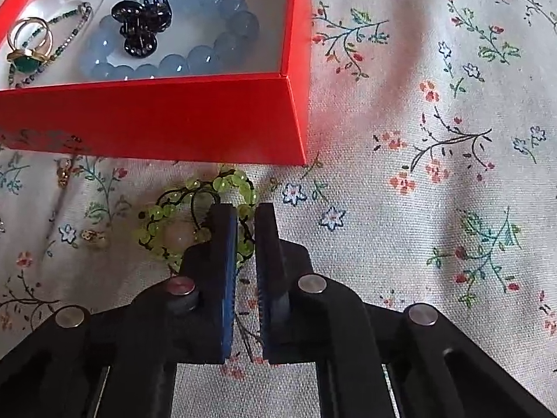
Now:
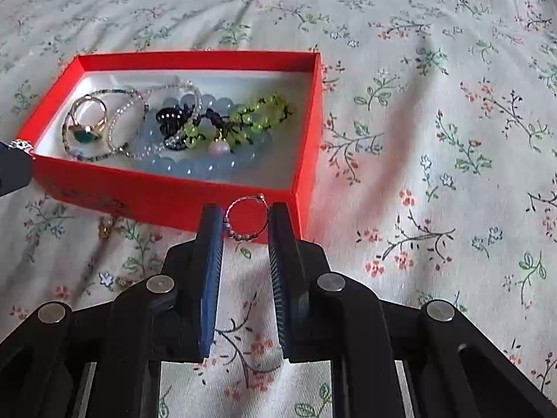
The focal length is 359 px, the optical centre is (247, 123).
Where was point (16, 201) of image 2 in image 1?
out of view
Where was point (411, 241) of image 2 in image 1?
[442, 146]
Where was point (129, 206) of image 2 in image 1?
[86, 136]
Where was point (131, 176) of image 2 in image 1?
[69, 92]
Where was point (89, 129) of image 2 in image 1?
[30, 53]
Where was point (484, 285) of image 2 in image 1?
[535, 197]
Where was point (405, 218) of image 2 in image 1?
[430, 116]
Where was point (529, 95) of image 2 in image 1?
out of view
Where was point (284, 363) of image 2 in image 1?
hidden
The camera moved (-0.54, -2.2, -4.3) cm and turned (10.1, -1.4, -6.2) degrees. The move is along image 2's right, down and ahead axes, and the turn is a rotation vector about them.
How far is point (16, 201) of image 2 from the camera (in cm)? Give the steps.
In image 1: out of view, so can't triangulate
Depth ≈ 22.9 cm
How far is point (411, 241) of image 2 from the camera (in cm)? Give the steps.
In image 1: (442, 146)
Lens distortion: too large to triangulate
Depth ≈ 17.5 cm
